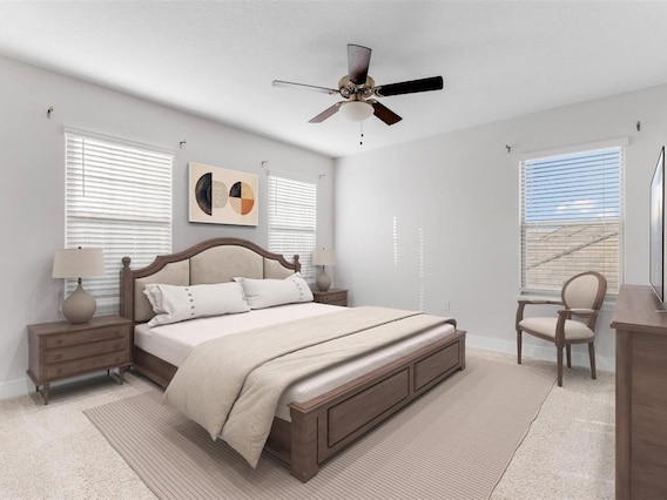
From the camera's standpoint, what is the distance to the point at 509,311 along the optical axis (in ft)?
14.1

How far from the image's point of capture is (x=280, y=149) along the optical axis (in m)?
5.18

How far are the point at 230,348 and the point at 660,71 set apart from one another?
425 cm

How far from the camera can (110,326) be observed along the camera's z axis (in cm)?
314

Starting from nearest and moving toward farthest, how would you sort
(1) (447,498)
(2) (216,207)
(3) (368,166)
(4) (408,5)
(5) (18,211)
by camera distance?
(1) (447,498) < (4) (408,5) < (5) (18,211) < (2) (216,207) < (3) (368,166)

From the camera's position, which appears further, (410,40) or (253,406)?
(410,40)

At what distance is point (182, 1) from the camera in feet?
7.47

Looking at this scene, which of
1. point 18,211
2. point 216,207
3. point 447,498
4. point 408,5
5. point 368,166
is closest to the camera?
point 447,498

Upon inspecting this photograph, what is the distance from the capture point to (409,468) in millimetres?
2004

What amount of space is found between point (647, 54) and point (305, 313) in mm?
3725

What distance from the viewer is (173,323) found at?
3.36 meters

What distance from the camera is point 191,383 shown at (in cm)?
228

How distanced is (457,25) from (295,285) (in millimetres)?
3202

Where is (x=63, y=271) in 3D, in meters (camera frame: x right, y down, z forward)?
(-2.21, 0.18, 2.97)

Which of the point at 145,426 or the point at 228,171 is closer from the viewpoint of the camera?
the point at 145,426

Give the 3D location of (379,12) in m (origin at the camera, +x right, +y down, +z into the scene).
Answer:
(0.30, -1.55, 2.34)

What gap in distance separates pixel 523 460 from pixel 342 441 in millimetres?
1058

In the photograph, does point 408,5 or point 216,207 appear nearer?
point 408,5

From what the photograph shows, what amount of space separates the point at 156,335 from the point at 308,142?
3289 millimetres

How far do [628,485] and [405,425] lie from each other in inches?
51.8

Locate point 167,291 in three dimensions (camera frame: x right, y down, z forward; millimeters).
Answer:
(-1603, 403, 3485)

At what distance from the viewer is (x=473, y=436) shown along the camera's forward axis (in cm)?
235

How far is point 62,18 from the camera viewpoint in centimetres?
245
